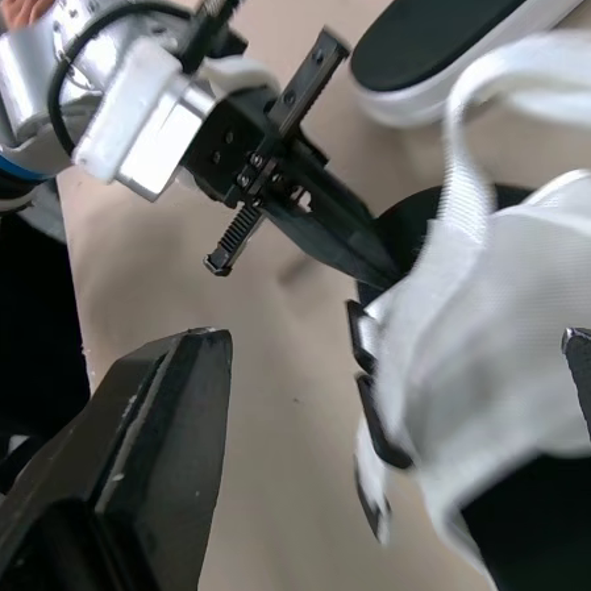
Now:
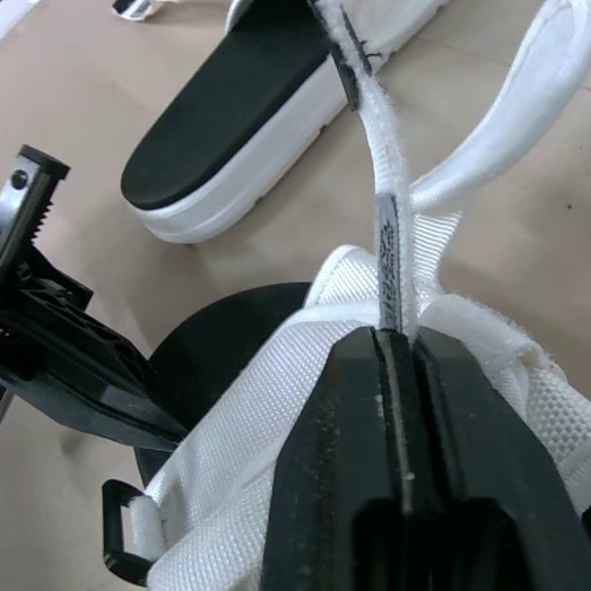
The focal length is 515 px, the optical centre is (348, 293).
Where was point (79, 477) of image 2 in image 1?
[293, 304]
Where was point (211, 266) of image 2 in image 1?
[414, 153]
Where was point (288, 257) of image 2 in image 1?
[494, 153]
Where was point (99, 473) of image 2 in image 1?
[312, 302]
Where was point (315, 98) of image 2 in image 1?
[545, 9]
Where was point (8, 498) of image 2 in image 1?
[234, 310]
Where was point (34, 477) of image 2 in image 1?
[256, 298]
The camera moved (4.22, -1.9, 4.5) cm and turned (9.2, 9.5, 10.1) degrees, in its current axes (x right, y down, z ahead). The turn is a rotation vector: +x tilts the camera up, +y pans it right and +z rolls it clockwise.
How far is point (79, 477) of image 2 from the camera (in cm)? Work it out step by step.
Same point in image 1: (293, 304)
Lens distortion: small
With the camera's turn undone = (293, 304) rotated by (-9.2, -9.5, -10.1) degrees = (213, 407)
Parallax in x = 213 - 79 = 134 px
Pixels from centre = 213 - 348 = -135 px
Depth = (focal length · move right - pixels from centre · move ahead) / parallax = (515 · 4.22 - (-135) · 4.5) / 134 = (2173.3 - (-607.5)) / 134 = 2780.8 / 134 = 20.8 cm
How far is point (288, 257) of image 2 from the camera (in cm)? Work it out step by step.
Same point in image 1: (494, 153)
Lens distortion: small
With the camera's turn undone = (494, 153) rotated by (-9.2, -9.5, -10.1) degrees = (384, 227)
Parallax in x = 384 - 288 = 96 px
Pixels from centre = 384 - 348 = 36 px
Depth = (focal length · move right - pixels from centre · move ahead) / parallax = (515 · 4.22 - 36 · 4.5) / 96 = (2173.3 - 162) / 96 = 2011.3 / 96 = 21.0 cm
